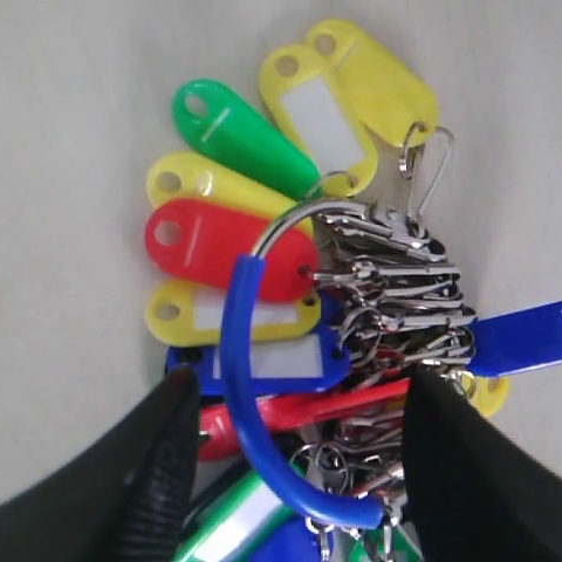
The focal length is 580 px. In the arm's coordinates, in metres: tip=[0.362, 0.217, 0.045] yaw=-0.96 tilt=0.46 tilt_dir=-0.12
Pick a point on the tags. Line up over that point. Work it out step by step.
Tags: pixel (218, 240)
Where the gripper would land: (271, 381)
Error right in the picture ≈ -0.012 m
Error up in the picture ≈ 0.035 m
Picture right, in the arm's axes = (cos(yaw), sin(yaw)) = (cos(-0.96), sin(-0.96)) = (0.574, -0.819)
Picture up, in the arm's axes = (-sin(yaw), cos(yaw)) = (0.819, 0.574)
Move = error right × picture right + error up × picture up = -0.012 × (0.574, -0.819) + 0.035 × (0.819, 0.574) = (0.022, 0.030) m
Goal = tip + move = (0.362, 0.217) + (0.022, 0.030) = (0.384, 0.247) m
Length of the move = √(0.022² + 0.030²) = 0.037 m
Lined up before moving (within 0.02 m)? 0.037 ≥ 0.02, so no
